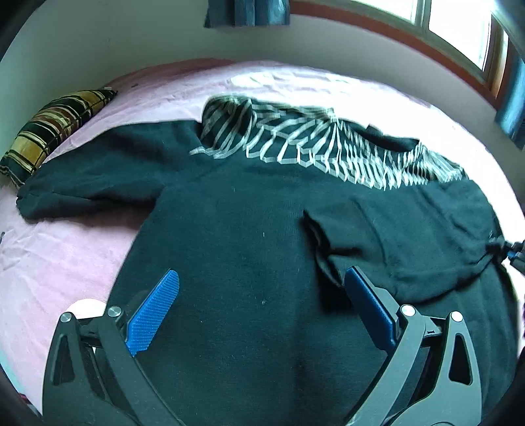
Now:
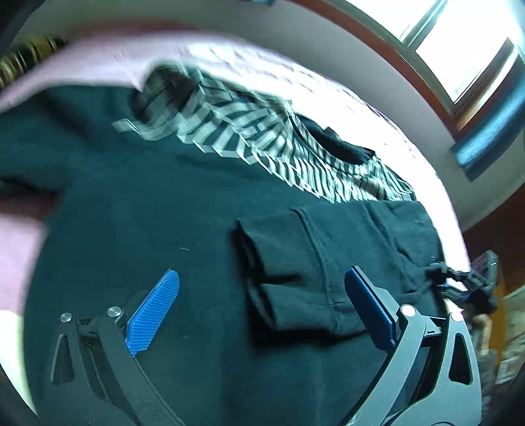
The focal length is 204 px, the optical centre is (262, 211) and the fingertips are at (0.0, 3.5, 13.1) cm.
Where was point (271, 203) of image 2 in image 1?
[331, 194]
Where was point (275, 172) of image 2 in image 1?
[329, 171]
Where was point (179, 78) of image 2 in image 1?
[232, 108]
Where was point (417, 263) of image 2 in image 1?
[476, 237]
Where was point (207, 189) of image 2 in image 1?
[275, 189]
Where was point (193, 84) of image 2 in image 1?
[245, 110]
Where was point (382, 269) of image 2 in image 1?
[439, 244]
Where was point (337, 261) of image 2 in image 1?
[394, 237]
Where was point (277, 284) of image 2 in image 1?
[342, 257]
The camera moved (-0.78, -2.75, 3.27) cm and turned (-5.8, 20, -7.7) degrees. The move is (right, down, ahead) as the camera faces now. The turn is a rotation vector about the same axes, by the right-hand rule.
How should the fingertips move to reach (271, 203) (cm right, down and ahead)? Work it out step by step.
Same point in image 1: (331, 194)
Lens distortion: small
Without the rotation = (331, 194) rotated by (5.8, -20, 7.7) degrees = (261, 179)
Shift in y = 179 − 203 = -24 px
Pixels from centre = 179 − 211 = -32 px
Depth = (focal length × move down − pixels from centre × move ahead) ÷ shift = (204 × (-2.75) − (-32) × 3.27) ÷ (-24) = (-561 − (-104.64)) ÷ (-24) = -456.36 ÷ (-24) = 19.0 cm
Right of the camera = (x − centre x) × depth ÷ focal length = (271 − 262) × 19.0 ÷ 204 = 0.8 cm
Down from the camera = (y − centre y) × depth ÷ focal length = (203 − 211) × 19.0 ÷ 204 = -0.7 cm
From the fingertips = (right, down, depth) − fingertips = (0.8, -0.7, 19.0) − (0.0, 3.5, 13.1) = (0.8, -4.2, 5.9) cm
Between the fingers? no
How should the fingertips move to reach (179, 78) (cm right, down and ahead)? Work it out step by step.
Same point in image 1: (232, 108)
Lens distortion: too large to triangulate
Depth by eye ≈ 18.0 cm
Right of the camera ≈ -9.3 cm
Down from the camera ≈ -15.1 cm
From the fingertips = (right, down, depth) − fingertips = (-9.3, -15.1, 18.0) − (0.0, 3.5, 13.1) = (-9.3, -18.6, 4.9) cm
Between the fingers? no
